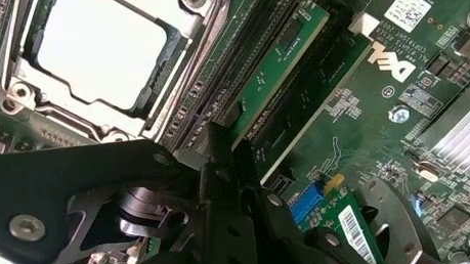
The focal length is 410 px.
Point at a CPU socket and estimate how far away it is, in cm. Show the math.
Pixel: (115, 30)
Edges: (13, 9), (203, 59)
Span in pixels = √((203 - 13)² + (59 - 9)²) = 196 px
Real span ≈ 7.7 cm
Distance = focal length × real span / span in pixels = 410 × 7.7 / 196 = 16.1 cm
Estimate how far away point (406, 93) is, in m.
0.167
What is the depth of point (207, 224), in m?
0.094
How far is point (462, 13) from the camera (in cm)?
14.9
